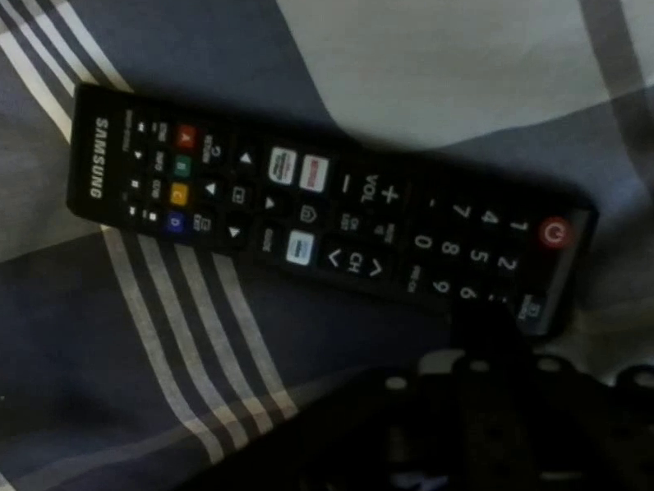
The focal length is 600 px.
Prompt: Find the distance between the remote @ (330, 208) and the camera.
Response: ~185 mm

Prompt: how much further is the surface at (227, 272) than the surface at (579, 141) from the cam
Response: ~44 mm

Prompt: Please tell me the depth of the surface at (110, 413) as seen from the camera.
Response: ~212 mm

Prompt: Measure how far the surface at (110, 413) and the remote @ (330, 208) are from each other.
Response: ~106 mm

Prompt: Estimate depth: the surface at (434, 72).
Response: ~166 mm

Prompt: Tell me how far into the scene the surface at (591, 326) sits, measured from the camera.
Response: ~182 mm

